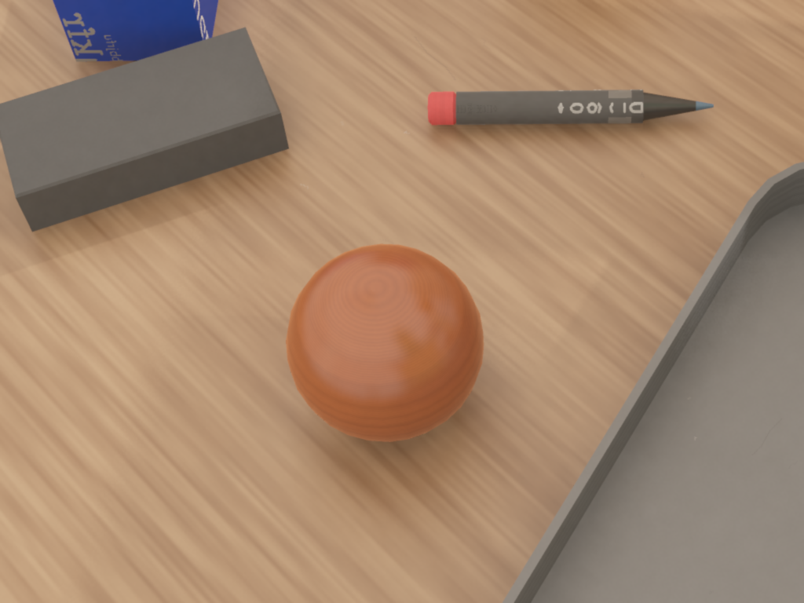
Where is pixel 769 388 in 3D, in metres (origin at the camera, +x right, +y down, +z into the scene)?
(0.108, 0.026, 0.427)

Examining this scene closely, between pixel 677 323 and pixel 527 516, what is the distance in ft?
0.23

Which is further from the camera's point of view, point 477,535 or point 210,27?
point 210,27

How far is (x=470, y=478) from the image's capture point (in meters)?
0.42

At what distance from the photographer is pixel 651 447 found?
0.42m

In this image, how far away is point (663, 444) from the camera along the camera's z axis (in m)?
0.42

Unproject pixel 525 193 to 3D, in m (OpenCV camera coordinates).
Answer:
(0.041, -0.036, 0.478)

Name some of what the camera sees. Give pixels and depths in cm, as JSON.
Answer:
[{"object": "marker", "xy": [554, 107], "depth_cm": 48.4}, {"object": "box", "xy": [139, 129], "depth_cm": 48.0}]

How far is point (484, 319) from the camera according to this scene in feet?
1.48

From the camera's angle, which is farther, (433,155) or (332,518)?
(433,155)

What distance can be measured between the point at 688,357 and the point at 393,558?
10.8 centimetres

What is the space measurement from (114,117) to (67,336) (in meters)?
0.08

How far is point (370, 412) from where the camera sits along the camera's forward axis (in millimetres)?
395

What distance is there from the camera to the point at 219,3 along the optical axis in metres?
0.54

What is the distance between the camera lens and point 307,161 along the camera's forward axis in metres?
0.49

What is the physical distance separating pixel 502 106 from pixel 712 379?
0.12m

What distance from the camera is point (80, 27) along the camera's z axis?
1.677ft

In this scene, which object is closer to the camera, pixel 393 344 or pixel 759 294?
pixel 393 344
